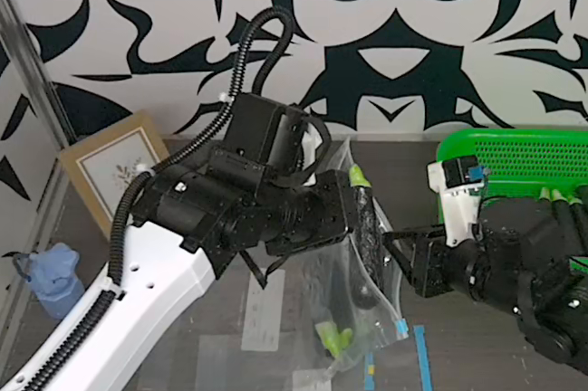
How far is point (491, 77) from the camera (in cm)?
117.6
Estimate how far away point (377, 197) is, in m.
0.789
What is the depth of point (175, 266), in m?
0.481
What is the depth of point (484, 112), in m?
1.234
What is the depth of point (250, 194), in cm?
56.1
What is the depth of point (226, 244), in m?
0.518
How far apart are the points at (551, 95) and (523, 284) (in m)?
0.679
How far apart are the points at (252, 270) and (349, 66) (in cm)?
63.3
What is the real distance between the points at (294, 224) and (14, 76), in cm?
73.8
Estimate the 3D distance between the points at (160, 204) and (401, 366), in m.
0.530
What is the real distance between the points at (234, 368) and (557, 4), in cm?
73.5
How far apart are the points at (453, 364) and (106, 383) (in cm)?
58.7
